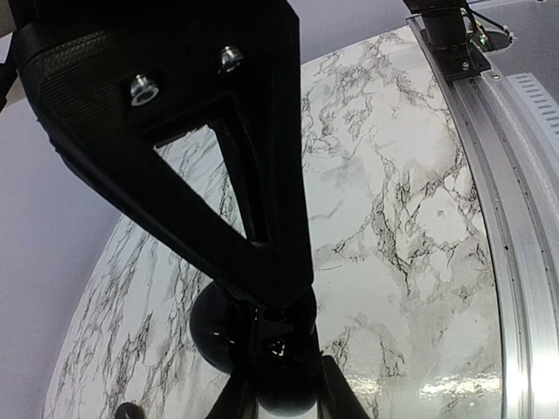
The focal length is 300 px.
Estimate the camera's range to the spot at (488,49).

12.2 in

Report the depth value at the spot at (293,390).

2.8 in

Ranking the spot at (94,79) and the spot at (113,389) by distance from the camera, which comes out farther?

the spot at (113,389)

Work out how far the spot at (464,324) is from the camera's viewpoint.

6.5 in

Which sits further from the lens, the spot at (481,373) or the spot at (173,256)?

the spot at (173,256)

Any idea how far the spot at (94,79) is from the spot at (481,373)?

8.8 in

